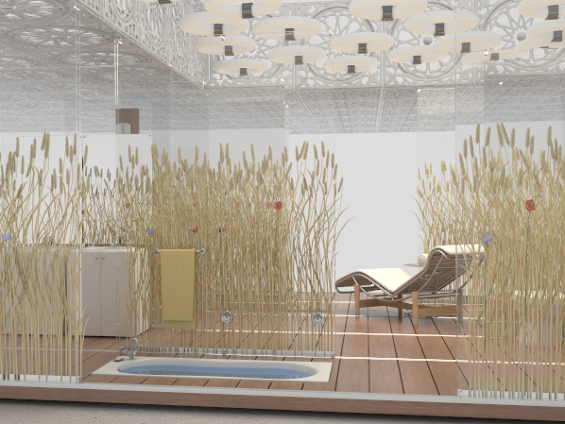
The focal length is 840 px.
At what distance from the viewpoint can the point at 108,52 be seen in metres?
8.46

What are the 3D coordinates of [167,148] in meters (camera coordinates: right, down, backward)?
(-0.94, -0.52, -6.83)

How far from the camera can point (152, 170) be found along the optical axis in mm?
6846

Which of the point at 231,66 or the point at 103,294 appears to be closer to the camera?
the point at 231,66

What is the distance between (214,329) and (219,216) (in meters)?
0.92

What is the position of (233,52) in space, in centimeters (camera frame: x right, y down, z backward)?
(-40, -129, -677)

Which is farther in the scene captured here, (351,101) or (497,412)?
(351,101)

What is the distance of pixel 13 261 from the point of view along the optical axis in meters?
5.67

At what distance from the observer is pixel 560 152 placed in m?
5.32

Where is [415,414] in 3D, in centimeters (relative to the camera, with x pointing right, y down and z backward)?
(84, 128, -544)

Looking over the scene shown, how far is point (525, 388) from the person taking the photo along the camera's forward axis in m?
5.35

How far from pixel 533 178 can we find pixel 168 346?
3.18 metres

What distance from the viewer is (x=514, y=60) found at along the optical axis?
5.34 m

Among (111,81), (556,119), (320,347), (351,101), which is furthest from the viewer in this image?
(351,101)

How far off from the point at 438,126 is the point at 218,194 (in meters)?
4.36

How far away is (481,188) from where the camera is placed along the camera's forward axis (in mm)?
5366

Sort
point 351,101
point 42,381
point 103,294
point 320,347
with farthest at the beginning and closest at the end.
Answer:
1. point 351,101
2. point 103,294
3. point 320,347
4. point 42,381

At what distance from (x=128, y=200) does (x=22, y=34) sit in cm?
175

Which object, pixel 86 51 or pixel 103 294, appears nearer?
pixel 103 294

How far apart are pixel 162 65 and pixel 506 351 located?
3468 mm

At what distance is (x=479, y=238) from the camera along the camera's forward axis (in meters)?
5.37

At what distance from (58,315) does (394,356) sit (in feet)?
8.96

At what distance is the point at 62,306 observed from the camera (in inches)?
222
